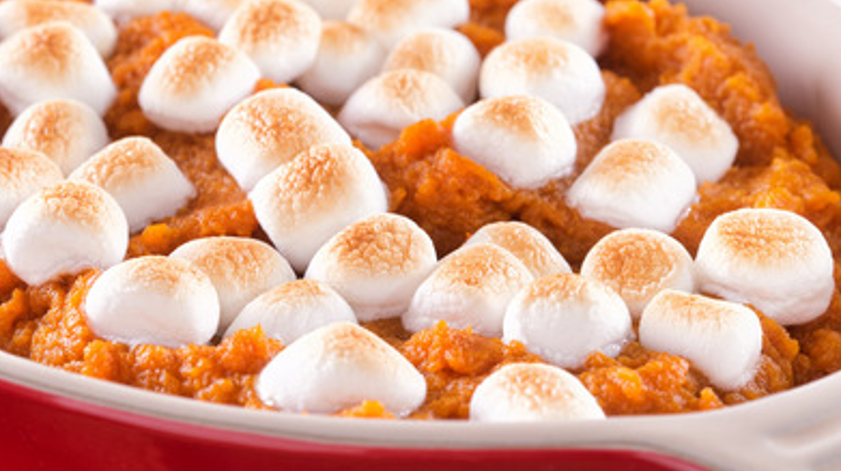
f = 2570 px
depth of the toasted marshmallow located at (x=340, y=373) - 30.8 cm.
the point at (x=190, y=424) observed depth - 28.2 cm.
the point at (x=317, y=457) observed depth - 27.9 cm.
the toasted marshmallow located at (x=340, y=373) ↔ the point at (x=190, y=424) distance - 3.1 cm.
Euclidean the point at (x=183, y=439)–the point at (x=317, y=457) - 1.5 cm.
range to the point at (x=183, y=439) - 28.3 cm.
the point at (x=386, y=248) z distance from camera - 33.7 cm.
